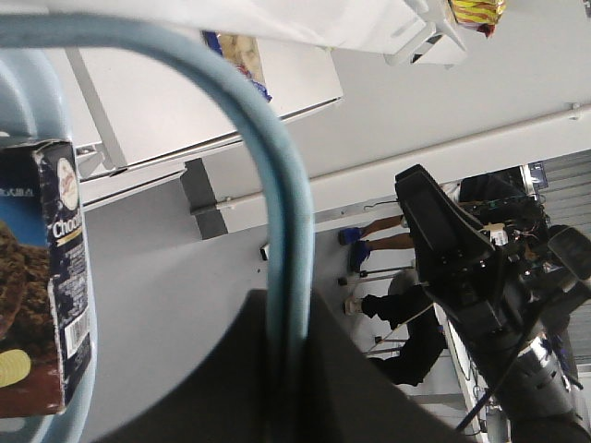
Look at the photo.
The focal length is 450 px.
### Pixel (259, 279) — depth?
Approx. 90 in

### What distance separates pixel (223, 70) from pixel (462, 102)?
Approx. 52 in

### I'd like the distance from the camera to pixel (223, 257).
Approx. 76 in

### depth check: pixel (462, 102) vs pixel (280, 327), which is farther
Pixel (462, 102)

### depth of pixel (38, 320)
Approx. 8 in

### How far from the camera would you say pixel (29, 222) is?
Approx. 8 in

### Measure the straight-line distance from pixel (29, 222) to pixel (259, 279).
Approx. 84 in

### I'd like to know the distance between pixel (223, 257) and pixel (38, 320).
Approx. 69 in

